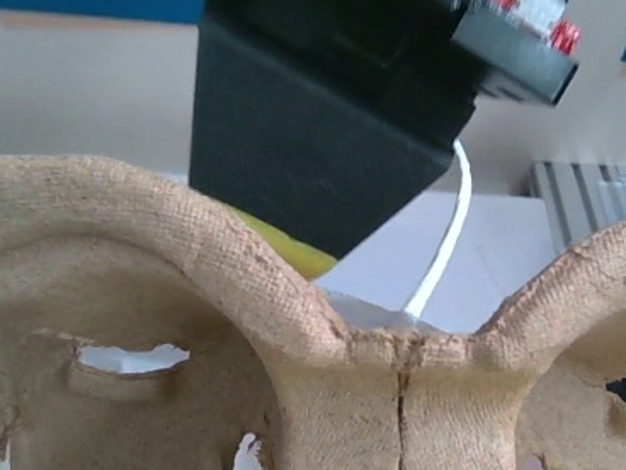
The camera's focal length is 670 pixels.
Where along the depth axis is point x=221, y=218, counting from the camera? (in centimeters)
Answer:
7.6 cm
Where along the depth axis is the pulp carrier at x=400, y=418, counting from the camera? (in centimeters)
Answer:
7.3 cm
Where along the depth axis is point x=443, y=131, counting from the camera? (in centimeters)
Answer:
14.2 cm
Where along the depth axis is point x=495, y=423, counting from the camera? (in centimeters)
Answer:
7.2 cm
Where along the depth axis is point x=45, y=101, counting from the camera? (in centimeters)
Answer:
65.6 cm
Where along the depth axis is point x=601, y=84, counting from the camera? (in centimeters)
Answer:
60.2 cm
